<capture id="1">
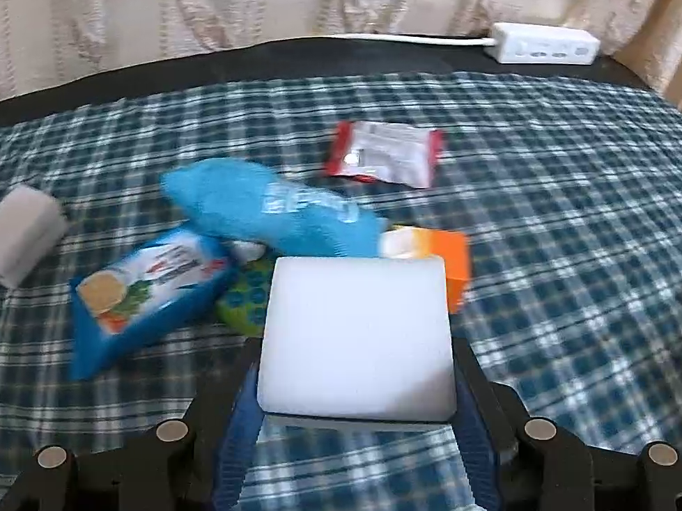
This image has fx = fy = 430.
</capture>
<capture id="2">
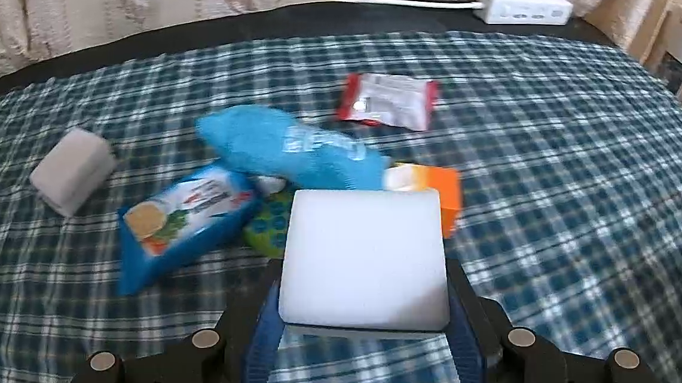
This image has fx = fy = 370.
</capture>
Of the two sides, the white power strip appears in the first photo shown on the right.
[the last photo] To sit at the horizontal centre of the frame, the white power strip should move left.
